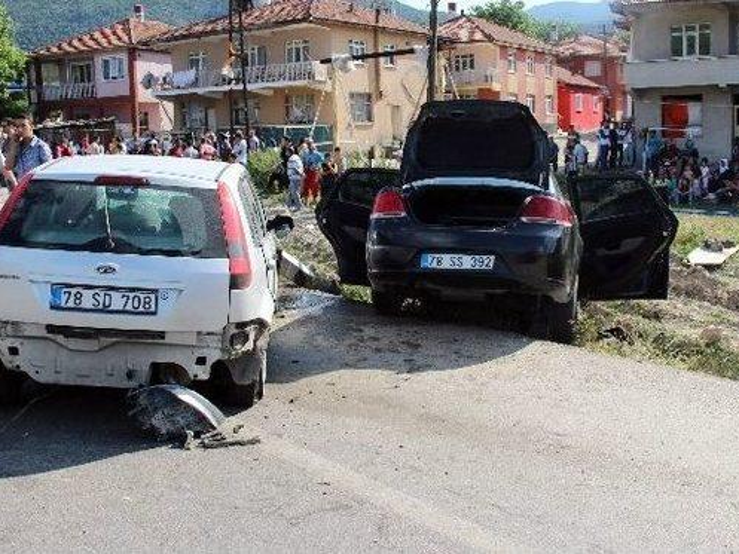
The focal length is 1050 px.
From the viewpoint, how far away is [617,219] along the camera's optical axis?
953 cm

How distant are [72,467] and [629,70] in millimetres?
35629

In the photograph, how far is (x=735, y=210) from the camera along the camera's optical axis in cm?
2695

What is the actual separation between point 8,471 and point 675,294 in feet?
35.3

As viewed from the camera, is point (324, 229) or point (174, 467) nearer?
point (174, 467)

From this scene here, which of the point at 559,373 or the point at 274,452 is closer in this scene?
the point at 274,452

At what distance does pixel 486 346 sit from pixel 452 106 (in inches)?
89.4

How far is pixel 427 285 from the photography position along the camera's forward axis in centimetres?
846

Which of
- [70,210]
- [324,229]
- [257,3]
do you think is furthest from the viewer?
[257,3]

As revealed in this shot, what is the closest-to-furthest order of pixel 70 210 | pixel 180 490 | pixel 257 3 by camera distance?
pixel 180 490
pixel 70 210
pixel 257 3

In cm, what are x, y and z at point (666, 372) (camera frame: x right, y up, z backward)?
(220, -70, -775)

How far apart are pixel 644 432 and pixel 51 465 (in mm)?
3342

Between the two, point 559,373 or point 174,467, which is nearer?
point 174,467

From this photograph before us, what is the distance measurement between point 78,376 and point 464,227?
143 inches

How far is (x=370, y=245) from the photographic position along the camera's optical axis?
8633 mm

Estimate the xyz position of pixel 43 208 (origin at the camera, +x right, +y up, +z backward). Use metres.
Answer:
(-1.87, 0.39, -6.04)

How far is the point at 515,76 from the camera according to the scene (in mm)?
59052

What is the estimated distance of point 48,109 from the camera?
62178 millimetres

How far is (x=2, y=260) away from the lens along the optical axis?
18.9 ft

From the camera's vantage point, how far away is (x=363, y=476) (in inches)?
206

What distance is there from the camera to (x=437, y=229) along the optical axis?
27.6 feet

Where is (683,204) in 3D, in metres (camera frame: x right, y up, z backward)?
(8.69, 2.02, -28.97)

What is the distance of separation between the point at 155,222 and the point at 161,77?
5035 cm
